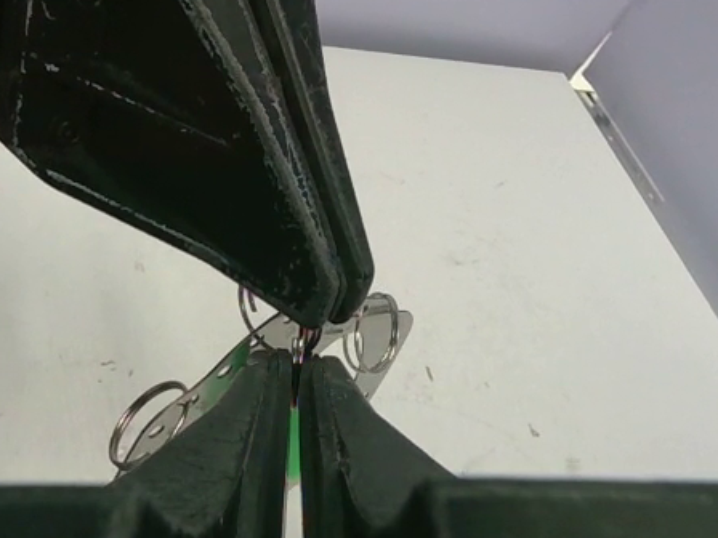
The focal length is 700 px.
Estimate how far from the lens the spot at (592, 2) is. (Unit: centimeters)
83.1 centimeters.

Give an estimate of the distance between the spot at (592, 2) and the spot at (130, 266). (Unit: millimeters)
631 millimeters.

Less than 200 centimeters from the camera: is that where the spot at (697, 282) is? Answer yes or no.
Yes.

